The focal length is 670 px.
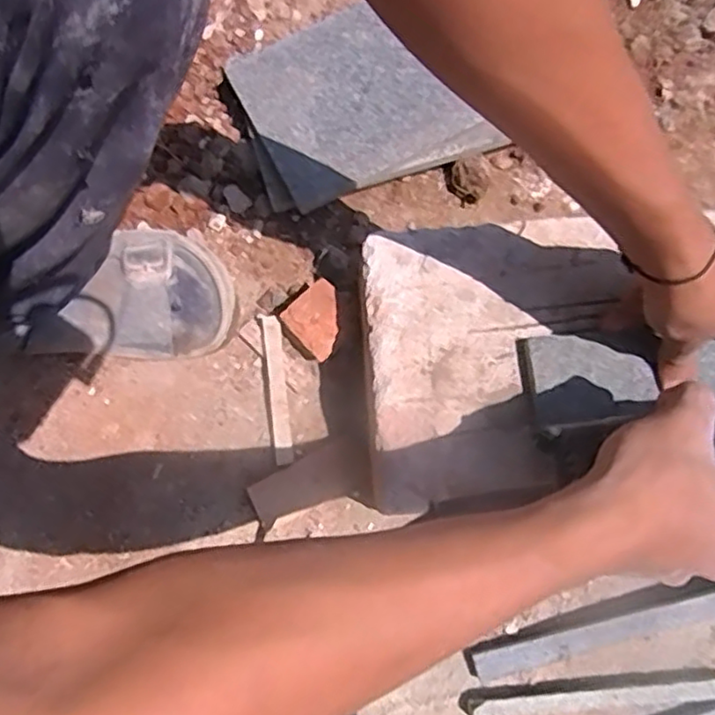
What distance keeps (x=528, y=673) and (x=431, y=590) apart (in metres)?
0.293

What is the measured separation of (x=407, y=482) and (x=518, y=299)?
0.489 feet

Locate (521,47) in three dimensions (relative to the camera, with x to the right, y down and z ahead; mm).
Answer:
(62, -117, 250)

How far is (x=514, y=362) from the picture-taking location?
1.515ft

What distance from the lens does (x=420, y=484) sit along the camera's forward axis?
17.31 inches

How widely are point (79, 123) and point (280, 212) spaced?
0.360 metres

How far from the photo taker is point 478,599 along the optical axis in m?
0.270

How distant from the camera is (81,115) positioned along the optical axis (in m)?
0.229

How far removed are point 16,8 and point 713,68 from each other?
67.8 centimetres

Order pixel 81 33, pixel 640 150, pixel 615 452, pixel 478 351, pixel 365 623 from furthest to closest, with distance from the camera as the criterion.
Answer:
pixel 478 351, pixel 615 452, pixel 640 150, pixel 365 623, pixel 81 33

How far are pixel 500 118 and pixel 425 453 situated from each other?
231 millimetres

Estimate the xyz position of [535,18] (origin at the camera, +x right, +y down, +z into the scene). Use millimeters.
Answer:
(65, -124, 242)

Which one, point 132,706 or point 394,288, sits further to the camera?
point 394,288

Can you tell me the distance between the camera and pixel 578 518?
294 millimetres

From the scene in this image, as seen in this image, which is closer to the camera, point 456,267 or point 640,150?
point 640,150

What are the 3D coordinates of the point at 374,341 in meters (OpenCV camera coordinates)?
(0.012, -0.012, 0.467)

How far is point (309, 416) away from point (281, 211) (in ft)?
0.606

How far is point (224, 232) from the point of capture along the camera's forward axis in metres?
0.587

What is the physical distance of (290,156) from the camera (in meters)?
0.560

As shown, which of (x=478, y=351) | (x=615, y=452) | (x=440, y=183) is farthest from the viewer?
(x=440, y=183)

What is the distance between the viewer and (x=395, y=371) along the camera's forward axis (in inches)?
18.01

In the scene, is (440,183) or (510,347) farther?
(440,183)

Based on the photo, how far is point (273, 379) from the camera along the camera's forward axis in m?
0.539
